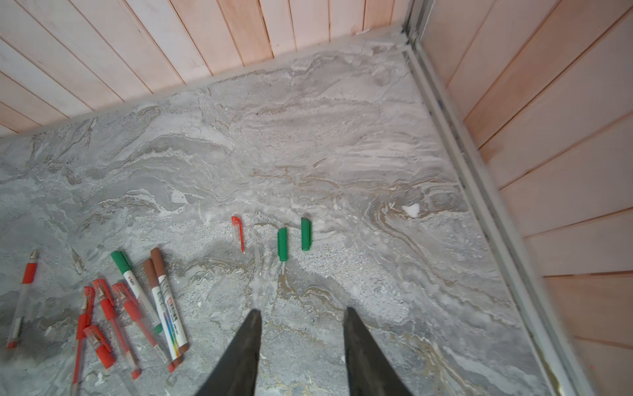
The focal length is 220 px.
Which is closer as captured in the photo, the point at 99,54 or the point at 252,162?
the point at 252,162

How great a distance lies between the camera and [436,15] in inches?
15.21

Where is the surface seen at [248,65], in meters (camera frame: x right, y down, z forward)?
(-0.109, -0.250, 0.458)

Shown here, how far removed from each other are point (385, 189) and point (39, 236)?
587mm

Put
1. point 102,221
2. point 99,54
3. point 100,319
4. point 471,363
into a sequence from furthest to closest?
point 99,54 > point 102,221 > point 100,319 > point 471,363

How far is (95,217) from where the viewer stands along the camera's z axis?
1.242 ft

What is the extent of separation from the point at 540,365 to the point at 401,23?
0.53 metres

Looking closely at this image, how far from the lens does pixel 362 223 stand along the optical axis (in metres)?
0.30

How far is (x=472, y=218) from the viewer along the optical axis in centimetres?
28.3

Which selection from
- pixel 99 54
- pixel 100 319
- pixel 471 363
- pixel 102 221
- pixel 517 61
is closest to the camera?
pixel 471 363

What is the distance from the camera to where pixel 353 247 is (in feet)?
0.97

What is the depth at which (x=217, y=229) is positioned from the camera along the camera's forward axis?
33.5 cm

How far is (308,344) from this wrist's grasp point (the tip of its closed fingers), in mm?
211

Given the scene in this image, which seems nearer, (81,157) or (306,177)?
(306,177)

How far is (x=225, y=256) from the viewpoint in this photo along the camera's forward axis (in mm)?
319

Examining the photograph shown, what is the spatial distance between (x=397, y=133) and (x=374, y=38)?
0.645 ft

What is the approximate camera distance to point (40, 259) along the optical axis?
1.209ft

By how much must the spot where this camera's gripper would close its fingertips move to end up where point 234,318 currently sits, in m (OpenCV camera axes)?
(-0.086, 0.102, 0.196)

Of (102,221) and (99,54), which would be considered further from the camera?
(99,54)

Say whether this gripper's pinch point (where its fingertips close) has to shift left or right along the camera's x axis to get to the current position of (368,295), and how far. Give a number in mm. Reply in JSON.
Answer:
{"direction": "right", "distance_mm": 85}

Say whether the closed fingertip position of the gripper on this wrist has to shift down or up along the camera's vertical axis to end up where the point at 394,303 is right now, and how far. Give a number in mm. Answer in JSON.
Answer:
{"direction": "down", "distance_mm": 73}

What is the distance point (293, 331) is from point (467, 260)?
0.23m

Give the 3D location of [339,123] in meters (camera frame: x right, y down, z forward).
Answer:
(0.062, -0.109, 0.361)

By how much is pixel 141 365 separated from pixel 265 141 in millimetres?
341

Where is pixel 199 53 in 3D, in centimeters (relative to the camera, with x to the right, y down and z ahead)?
(-19.9, -25.9, 43.3)

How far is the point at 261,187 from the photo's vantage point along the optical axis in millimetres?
346

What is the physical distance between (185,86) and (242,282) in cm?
38.1
